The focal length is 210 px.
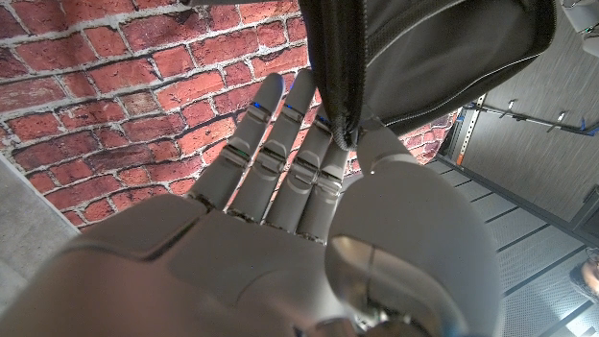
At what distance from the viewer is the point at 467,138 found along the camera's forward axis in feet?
6.70

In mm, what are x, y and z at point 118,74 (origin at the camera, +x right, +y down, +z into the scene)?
(-468, -225, 568)

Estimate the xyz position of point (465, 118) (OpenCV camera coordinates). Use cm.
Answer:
(158.6, -44.0, 202.0)

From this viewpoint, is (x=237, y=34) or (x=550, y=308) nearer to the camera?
(x=237, y=34)

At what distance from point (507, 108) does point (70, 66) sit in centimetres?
253.9

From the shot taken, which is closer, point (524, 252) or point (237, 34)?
point (237, 34)

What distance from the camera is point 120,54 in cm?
54.3

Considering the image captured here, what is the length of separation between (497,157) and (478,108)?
0.43 m

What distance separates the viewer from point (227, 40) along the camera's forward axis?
2.031 feet

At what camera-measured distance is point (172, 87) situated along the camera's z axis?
1.975 ft

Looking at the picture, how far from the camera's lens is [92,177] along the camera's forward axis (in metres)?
0.69

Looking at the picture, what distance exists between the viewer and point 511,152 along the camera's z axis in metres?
1.74

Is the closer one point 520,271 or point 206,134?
point 206,134

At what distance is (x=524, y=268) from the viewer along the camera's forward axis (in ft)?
4.47

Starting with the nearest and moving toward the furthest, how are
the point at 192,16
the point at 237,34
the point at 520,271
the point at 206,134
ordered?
the point at 192,16 → the point at 237,34 → the point at 206,134 → the point at 520,271

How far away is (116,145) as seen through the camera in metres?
0.67

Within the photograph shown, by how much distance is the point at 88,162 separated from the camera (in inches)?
26.44

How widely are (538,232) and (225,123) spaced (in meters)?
2.25

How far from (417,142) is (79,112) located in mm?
1293

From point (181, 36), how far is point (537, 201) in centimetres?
251.1

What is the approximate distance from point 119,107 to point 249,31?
415 mm

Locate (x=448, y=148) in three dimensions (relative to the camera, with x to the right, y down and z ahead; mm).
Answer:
(1596, -197, 2252)

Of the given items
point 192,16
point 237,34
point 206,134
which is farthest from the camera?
point 206,134
